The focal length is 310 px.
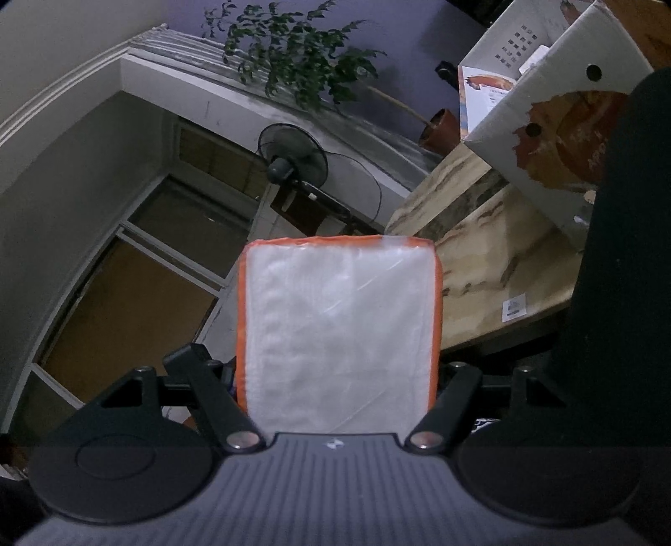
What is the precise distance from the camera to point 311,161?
5.408 ft

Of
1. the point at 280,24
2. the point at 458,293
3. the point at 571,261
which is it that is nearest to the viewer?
the point at 571,261

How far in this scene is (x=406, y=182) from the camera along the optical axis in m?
1.779

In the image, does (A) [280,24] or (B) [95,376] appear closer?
(A) [280,24]

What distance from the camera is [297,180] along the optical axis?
65.78 inches

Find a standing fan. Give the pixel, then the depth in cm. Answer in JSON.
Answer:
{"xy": [292, 161], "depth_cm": 164.4}

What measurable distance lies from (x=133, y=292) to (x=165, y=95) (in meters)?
1.850

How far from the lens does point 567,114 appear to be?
19.7 cm

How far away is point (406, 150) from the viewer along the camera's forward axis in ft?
5.531

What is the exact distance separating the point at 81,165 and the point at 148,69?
1.127 meters

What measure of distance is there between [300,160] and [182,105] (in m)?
0.966

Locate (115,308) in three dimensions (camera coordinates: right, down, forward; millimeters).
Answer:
(-2128, 330, 2434)

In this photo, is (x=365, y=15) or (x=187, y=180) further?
(x=187, y=180)

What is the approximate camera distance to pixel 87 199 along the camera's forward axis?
7.152ft

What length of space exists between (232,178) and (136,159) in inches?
44.86

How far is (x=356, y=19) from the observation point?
1.314m

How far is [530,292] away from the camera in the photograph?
380 millimetres

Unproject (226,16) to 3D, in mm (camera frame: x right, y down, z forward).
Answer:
(-717, -1653, 1397)

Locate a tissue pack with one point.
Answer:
(339, 336)
